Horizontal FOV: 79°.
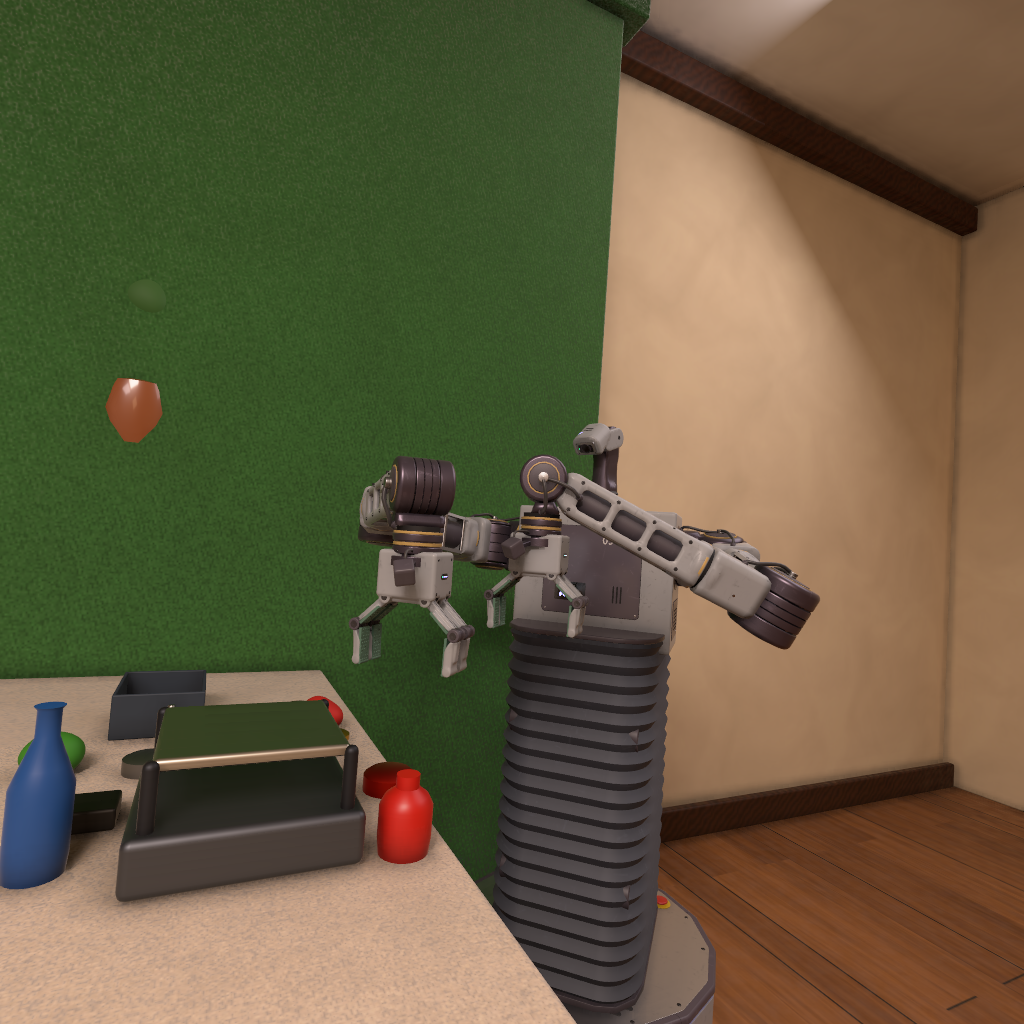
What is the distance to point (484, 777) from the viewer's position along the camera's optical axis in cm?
182.9

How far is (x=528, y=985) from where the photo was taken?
52.3cm

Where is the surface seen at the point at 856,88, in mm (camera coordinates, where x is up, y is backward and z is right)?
(1771, -2573, 1440)

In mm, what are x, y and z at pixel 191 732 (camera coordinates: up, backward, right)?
(-254, -708, -369)

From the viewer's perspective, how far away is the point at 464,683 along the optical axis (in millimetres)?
1804

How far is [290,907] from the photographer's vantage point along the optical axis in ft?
1.99

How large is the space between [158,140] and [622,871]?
6.288 feet

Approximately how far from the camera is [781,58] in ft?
8.02

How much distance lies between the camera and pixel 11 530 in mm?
1344

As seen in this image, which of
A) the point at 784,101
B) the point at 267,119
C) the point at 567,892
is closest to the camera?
the point at 567,892

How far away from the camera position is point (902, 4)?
2175mm

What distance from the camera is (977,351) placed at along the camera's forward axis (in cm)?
326.5

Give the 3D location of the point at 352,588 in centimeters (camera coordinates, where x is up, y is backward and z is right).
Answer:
(-20.7, -166.5, -43.2)

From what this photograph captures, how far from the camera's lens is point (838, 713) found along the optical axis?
2894 mm

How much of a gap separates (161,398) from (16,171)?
55.3cm

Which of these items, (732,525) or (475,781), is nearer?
(475,781)

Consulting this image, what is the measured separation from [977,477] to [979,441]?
189 mm

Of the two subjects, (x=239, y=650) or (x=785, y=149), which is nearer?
(x=239, y=650)

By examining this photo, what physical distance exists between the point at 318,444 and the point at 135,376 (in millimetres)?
439

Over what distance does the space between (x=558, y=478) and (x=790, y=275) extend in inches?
96.27

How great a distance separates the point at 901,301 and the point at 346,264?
2875mm

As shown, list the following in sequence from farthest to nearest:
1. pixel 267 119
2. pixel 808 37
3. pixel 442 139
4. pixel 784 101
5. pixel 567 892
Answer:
pixel 784 101
pixel 808 37
pixel 442 139
pixel 267 119
pixel 567 892
